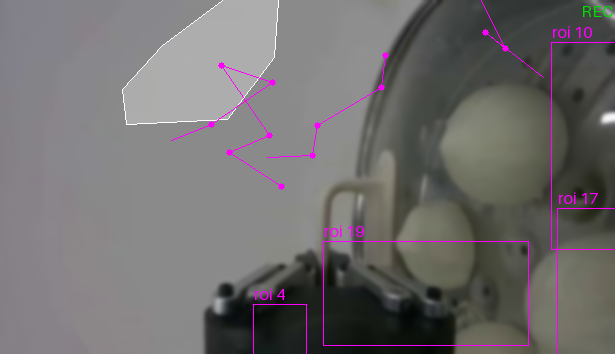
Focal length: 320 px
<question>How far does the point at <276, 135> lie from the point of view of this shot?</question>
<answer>44.7 centimeters</answer>
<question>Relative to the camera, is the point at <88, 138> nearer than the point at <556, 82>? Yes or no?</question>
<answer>No</answer>
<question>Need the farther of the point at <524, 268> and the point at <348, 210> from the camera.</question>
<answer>The point at <348, 210></answer>
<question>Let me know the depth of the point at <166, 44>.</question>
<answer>42.5 centimeters</answer>
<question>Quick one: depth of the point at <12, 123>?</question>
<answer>40.9 centimeters</answer>
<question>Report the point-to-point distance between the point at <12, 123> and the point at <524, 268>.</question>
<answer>58.0 centimeters</answer>
